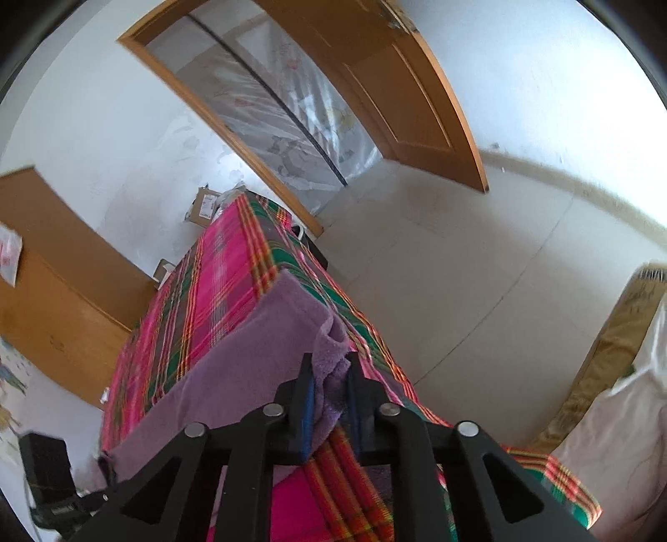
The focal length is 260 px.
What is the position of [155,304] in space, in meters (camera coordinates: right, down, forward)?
(-0.451, 0.033, 0.550)

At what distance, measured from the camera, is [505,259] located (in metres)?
0.801

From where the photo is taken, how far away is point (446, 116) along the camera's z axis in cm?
85.8

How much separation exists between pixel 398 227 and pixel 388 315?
1.705 feet

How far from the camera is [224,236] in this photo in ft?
1.428

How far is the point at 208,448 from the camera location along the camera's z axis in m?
0.060

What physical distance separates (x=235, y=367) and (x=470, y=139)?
1233 millimetres

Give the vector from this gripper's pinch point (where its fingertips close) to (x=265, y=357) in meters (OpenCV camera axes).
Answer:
(-0.043, 0.006, 0.029)

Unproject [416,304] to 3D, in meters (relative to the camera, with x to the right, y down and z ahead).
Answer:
(0.335, 0.048, 0.955)

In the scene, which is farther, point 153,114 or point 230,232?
point 153,114

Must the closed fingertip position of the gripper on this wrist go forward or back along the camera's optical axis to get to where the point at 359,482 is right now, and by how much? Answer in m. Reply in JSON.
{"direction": "back", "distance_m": 0.043}

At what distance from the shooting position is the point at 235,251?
0.341m

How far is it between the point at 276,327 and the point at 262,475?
119 millimetres

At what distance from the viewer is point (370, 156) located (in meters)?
1.817

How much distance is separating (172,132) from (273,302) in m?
1.486

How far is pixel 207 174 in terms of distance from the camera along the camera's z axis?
1.239m

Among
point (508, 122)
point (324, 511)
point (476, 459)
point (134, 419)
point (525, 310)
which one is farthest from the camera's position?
point (508, 122)

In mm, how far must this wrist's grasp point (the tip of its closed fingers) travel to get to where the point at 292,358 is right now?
29

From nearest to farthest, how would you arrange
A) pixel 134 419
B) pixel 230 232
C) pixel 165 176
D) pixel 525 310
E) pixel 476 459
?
pixel 476 459 < pixel 134 419 < pixel 230 232 < pixel 525 310 < pixel 165 176

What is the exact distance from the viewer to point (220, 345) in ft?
0.617

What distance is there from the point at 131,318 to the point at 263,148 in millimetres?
1334

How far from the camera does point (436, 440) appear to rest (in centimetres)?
6.5

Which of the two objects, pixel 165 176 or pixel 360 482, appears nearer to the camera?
pixel 360 482

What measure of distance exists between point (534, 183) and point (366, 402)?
135.2cm

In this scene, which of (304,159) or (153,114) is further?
(304,159)

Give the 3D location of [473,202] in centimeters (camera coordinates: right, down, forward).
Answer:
(69.1, -42.9, 104.2)

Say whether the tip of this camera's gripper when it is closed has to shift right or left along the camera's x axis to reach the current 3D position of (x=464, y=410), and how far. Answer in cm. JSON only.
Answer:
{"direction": "right", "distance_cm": 40.2}
